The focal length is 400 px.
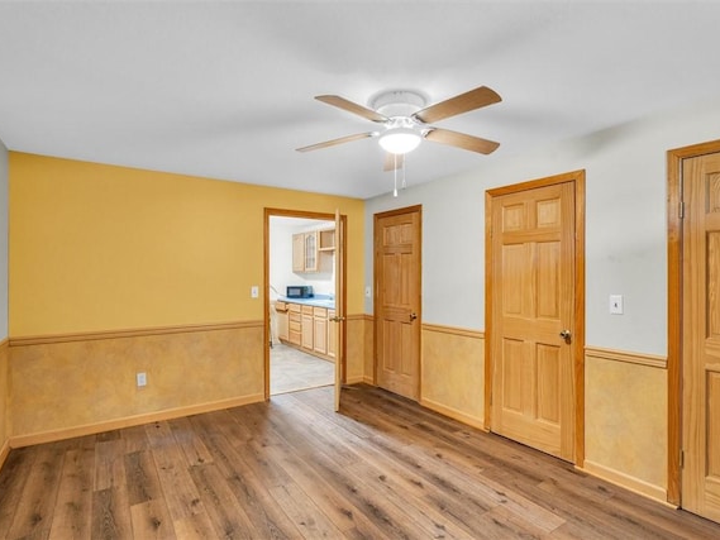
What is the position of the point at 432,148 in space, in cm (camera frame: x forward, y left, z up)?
(297, -54, 91)

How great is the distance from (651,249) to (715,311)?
0.46 meters

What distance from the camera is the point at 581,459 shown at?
2.72m

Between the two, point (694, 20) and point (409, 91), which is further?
point (409, 91)

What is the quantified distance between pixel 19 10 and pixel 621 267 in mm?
3216

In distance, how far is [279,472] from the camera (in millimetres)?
2732

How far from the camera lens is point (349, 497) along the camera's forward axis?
7.93 feet

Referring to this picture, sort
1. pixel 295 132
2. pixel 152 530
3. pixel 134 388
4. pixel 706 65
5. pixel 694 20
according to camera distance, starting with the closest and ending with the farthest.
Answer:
pixel 694 20
pixel 706 65
pixel 152 530
pixel 295 132
pixel 134 388

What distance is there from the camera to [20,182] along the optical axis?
313 cm

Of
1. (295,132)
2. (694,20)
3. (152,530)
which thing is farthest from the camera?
(295,132)

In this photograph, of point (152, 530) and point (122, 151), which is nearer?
point (152, 530)

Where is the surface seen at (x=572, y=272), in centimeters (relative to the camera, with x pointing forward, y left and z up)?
(279, -151, -2)

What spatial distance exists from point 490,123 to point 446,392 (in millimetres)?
2490

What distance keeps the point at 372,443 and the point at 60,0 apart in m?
3.13

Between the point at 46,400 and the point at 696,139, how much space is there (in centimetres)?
483

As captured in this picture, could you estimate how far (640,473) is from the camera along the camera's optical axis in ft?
7.92

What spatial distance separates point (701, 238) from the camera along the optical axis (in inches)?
86.0

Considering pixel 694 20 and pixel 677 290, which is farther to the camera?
pixel 677 290

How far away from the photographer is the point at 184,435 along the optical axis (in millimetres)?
3353

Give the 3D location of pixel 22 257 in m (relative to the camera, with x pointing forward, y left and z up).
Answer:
(3.13, 2.59, 0.10)

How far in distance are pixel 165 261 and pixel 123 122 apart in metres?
1.52

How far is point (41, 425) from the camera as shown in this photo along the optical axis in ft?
10.5

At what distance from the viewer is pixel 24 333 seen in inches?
124
